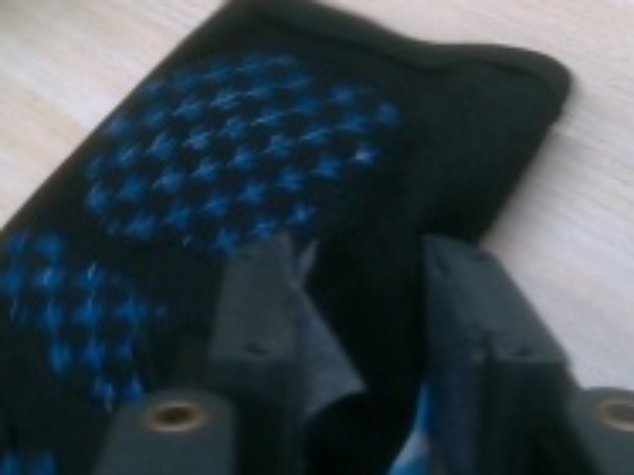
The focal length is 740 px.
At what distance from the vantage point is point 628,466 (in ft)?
0.199

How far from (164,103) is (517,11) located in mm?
72

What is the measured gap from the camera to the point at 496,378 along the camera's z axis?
0.234ft

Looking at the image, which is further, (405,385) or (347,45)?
(347,45)

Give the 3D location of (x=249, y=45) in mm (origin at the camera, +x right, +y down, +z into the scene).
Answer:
(-13, -36, 137)

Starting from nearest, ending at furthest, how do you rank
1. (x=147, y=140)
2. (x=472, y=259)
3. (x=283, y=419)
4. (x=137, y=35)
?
(x=283, y=419) → (x=472, y=259) → (x=147, y=140) → (x=137, y=35)

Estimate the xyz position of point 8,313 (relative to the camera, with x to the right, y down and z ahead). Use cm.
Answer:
(-4.3, 1.1, 10.0)

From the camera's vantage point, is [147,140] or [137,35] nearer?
[147,140]

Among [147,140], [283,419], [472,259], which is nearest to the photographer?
[283,419]

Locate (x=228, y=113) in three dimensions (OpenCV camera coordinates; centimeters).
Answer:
(-1.4, -2.0, 11.9)

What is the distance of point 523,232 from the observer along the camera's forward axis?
11.3 cm

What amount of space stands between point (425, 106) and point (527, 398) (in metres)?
0.057

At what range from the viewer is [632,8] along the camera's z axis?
14.3 centimetres

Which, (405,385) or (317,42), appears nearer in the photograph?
(405,385)

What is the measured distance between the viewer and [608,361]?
0.362 ft

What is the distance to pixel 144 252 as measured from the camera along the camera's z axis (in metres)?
0.102

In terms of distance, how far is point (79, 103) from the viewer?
15.4cm

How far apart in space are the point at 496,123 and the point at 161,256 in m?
0.052

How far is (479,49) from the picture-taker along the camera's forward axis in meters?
0.137

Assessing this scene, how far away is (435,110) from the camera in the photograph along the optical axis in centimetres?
11.4

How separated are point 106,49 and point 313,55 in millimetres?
55

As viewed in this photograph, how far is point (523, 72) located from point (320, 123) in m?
0.038

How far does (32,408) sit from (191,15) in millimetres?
99
